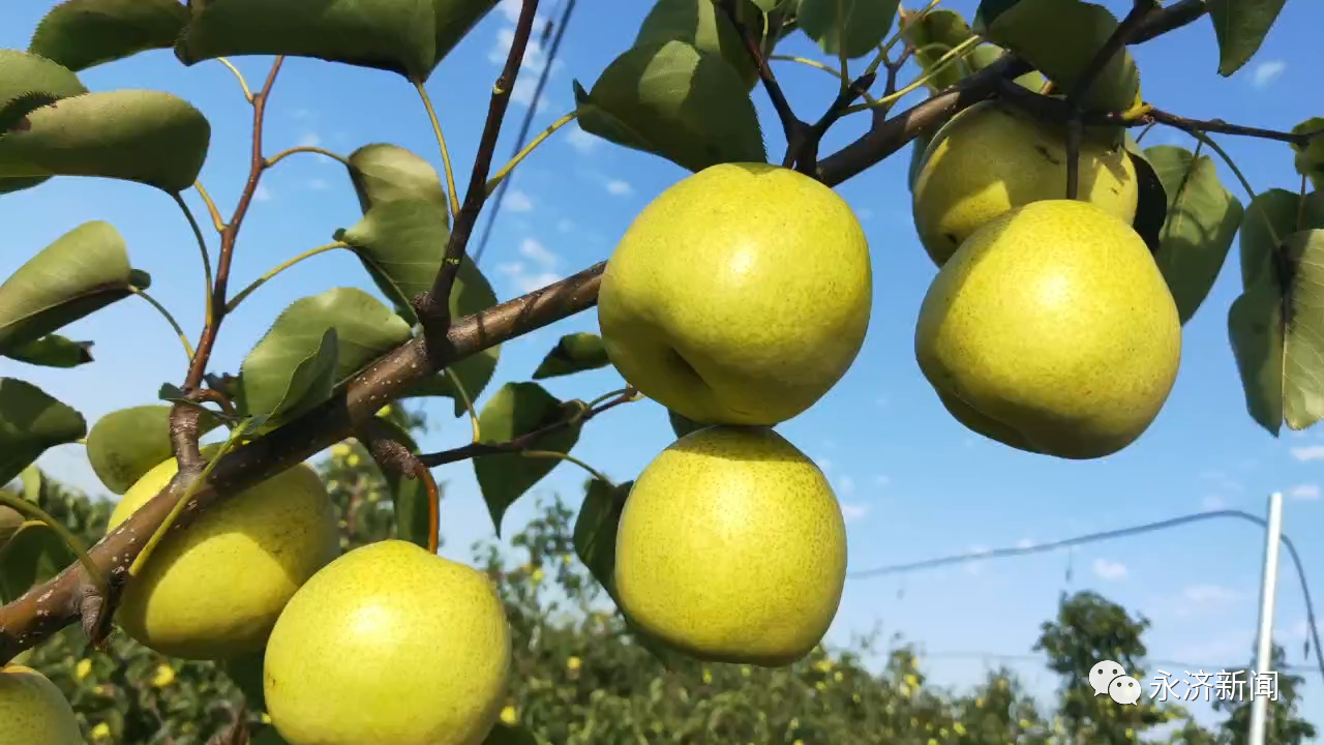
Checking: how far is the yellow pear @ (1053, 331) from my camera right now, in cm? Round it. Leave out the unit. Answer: 39
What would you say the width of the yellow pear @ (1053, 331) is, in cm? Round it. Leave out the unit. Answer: 8
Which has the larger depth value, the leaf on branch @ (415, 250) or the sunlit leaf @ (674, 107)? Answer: leaf on branch
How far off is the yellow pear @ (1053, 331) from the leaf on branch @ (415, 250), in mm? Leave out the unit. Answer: 225
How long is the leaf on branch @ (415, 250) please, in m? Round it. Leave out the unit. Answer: 0.10
